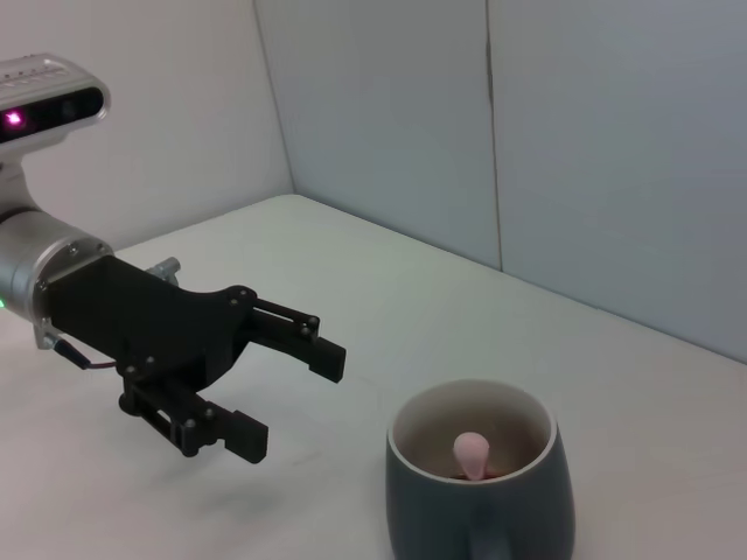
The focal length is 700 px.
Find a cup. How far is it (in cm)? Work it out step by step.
Location: (480, 482)
Endpoints: (385, 469), (567, 469)
Apparent size = 567 - 385 = 182 px
Actual size ≈ 8.6 cm
Distance from the camera = focal length · actual size / apparent size = 700 · 8.6 / 182 = 33.1 cm
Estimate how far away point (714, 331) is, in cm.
50.1
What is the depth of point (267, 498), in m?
0.43
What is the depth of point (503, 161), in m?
0.59
